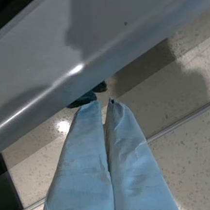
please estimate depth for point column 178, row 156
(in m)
About 0.358 m from the camera.
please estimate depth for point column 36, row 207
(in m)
About 0.403 m from the camera.
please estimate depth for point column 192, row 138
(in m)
About 0.355 m from the camera.
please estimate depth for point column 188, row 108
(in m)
About 0.360 m from the camera.
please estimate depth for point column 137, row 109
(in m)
About 0.378 m from the camera.
